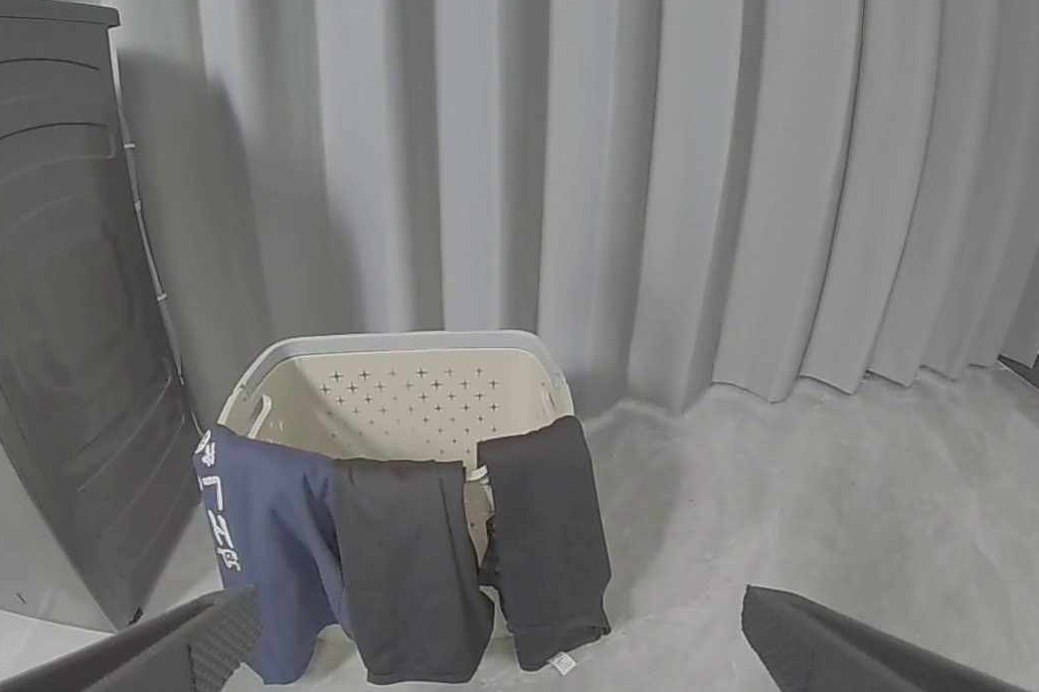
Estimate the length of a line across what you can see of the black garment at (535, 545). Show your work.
True size: about 12.0 cm
Edges: (489, 554), (604, 533)
Size in the image = sqrt((604 - 489)^2 + (554 - 533)^2) = 117 px
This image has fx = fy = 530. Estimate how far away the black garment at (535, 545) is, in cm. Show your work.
Distance = focal length * true size / size in the image = 530 * 12.0 / 117 = 54.4 cm
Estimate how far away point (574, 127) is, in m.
0.88
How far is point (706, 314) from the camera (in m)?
1.02
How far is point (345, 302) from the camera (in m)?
1.03
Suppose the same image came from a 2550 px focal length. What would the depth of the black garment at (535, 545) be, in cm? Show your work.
Distance = focal length * true size / size in the image = 2550 * 12.0 / 117 = 261.5 cm
